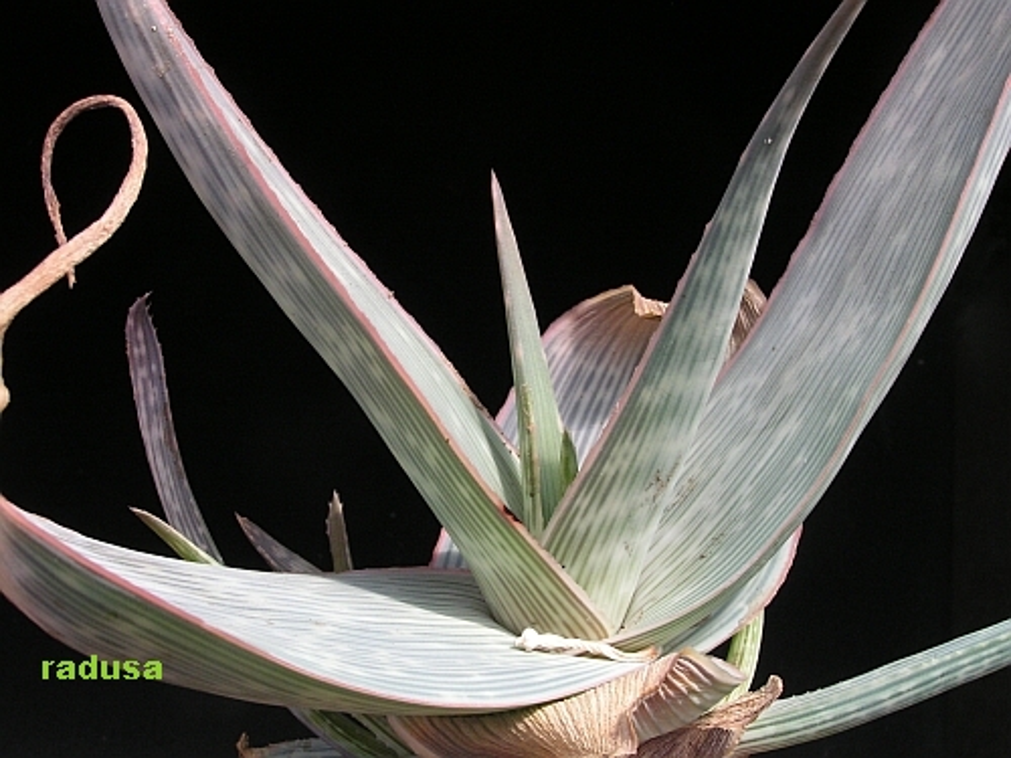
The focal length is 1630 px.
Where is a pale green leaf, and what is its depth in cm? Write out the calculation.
Location: (528, 381)
Edge pixels: (492, 174), (540, 530)
Span in the image = √((540 − 492)² + (530 − 174)²) = 359 px
Real span ≈ 13.5 cm
Depth = focal length × real span / span in the image = 1630 × 13.5 / 359 = 61.3 cm
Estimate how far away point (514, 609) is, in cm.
59.4
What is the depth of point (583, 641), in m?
0.584
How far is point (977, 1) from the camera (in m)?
0.614
